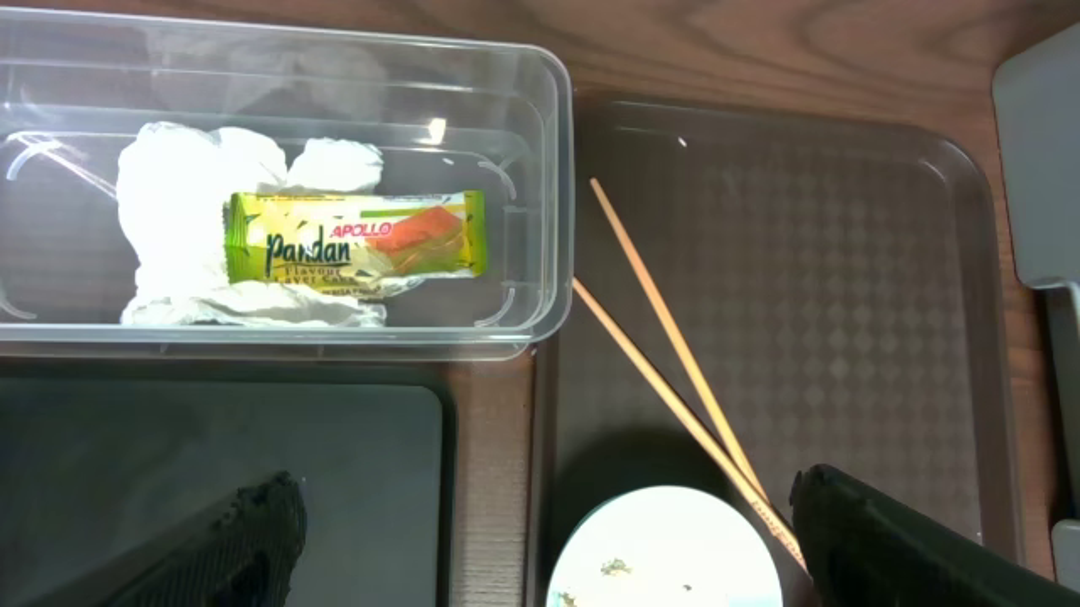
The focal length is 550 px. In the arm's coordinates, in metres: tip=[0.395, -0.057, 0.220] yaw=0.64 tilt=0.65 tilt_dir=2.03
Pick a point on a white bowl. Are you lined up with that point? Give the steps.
White bowl: at (665, 548)
Going straight down, the gripper lands at: (487, 431)
Gap right in the picture ≈ 0.099 m
Gap up in the picture ≈ -0.063 m
Picture right, in the arm's axes = (cos(yaw), sin(yaw)) = (cos(0.64), sin(0.64)) = (0.802, 0.597)
Picture up, in the arm's axes = (-sin(yaw), cos(yaw)) = (-0.597, 0.802)
Move = gap right × picture right + gap up × picture up = 0.099 × (0.802, 0.597) + (-0.063) × (-0.597, 0.802) = (0.117, 0.009) m
Target = tip + move = (0.395, -0.057) + (0.117, 0.009) = (0.512, -0.048) m
Distance to move = √(0.117² + 0.009²) = 0.117 m
Lined up (within 0.02 m)? 0.117 ≥ 0.02, so no
